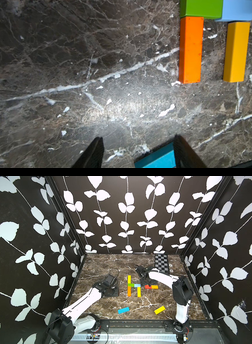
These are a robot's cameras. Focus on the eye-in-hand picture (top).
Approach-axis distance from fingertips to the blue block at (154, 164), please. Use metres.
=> 0.050m
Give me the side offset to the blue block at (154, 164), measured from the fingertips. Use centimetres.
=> 2.7cm right
